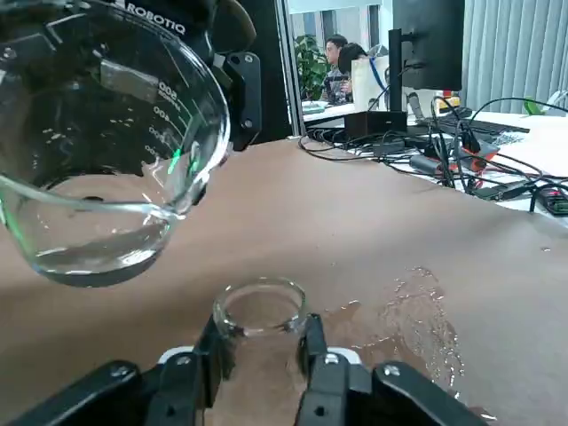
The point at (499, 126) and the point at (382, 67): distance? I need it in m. Roughly 0.635 m in a straight line.
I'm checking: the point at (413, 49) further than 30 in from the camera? yes
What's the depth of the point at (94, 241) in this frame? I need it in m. About 0.157 m.
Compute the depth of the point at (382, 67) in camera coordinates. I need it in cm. 144.6 cm from the camera.
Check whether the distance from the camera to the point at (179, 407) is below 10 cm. yes
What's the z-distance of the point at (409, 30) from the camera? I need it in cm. 111.6 cm.
